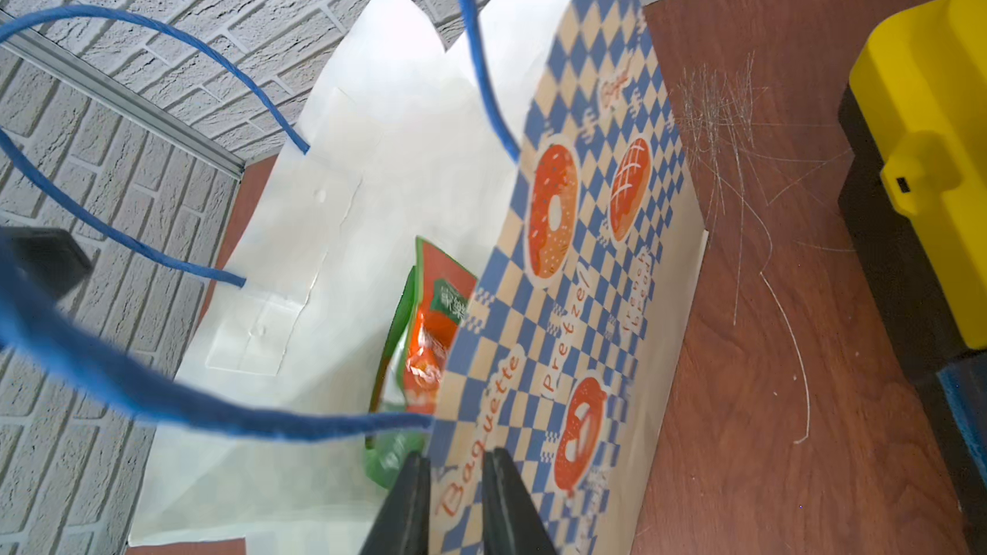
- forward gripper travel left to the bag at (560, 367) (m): 0.064
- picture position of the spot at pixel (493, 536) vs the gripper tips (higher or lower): lower
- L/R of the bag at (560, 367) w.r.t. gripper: right
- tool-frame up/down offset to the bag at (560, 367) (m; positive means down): 0.025
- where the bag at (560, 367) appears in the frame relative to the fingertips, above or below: above
